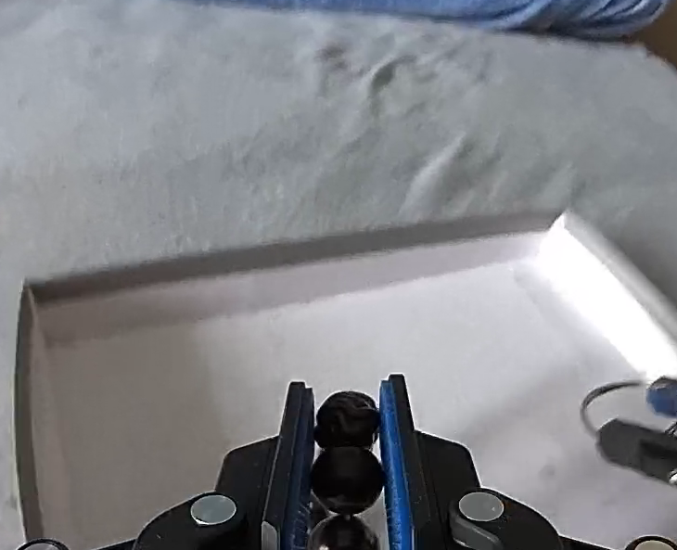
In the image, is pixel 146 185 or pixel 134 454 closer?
pixel 134 454

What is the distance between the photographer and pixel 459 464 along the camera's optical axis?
9.2cm

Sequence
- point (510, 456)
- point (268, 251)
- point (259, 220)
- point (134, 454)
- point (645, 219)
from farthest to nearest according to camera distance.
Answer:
point (645, 219)
point (259, 220)
point (268, 251)
point (510, 456)
point (134, 454)

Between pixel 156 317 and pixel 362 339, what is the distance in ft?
0.31

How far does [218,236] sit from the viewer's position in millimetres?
310

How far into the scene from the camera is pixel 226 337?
0.820 ft

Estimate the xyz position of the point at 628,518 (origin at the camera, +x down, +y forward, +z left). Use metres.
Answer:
(0.105, 0.206, -0.123)

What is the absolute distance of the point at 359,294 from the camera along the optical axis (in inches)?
11.19

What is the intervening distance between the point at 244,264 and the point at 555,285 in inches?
7.24

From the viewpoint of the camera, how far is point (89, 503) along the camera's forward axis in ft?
0.58

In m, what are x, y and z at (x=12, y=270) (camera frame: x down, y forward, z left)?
(-0.001, 0.257, 0.165)

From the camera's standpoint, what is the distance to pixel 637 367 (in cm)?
27.7

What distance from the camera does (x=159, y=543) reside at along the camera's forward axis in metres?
0.07

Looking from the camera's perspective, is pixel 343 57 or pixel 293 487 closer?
pixel 293 487

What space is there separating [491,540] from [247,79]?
17.97 inches

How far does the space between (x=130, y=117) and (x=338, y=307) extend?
0.754ft

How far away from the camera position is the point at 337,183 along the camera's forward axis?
372 mm

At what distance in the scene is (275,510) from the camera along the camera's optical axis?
0.08 metres

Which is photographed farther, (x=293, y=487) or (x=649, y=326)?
(x=649, y=326)

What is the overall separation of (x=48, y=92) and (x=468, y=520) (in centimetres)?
45.0

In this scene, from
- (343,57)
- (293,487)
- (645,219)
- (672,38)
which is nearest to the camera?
(293,487)

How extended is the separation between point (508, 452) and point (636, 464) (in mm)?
56

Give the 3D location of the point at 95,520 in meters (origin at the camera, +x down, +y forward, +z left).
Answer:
(0.086, 0.174, 0.085)
